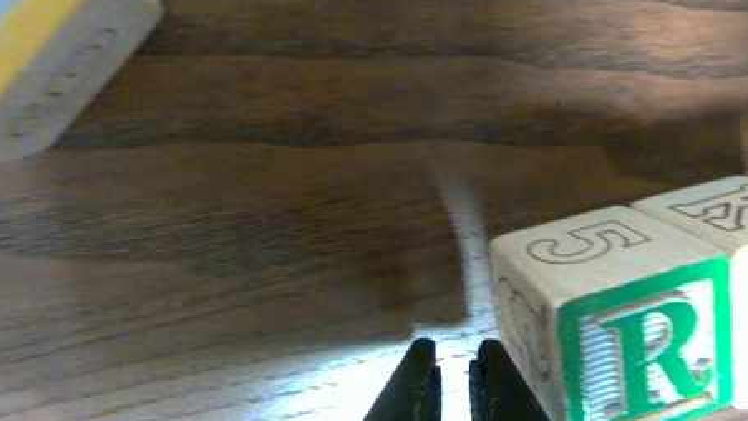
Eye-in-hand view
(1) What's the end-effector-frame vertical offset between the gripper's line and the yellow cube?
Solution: 2.5 inches up
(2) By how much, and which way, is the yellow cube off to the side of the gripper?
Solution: 1.6 inches to the left
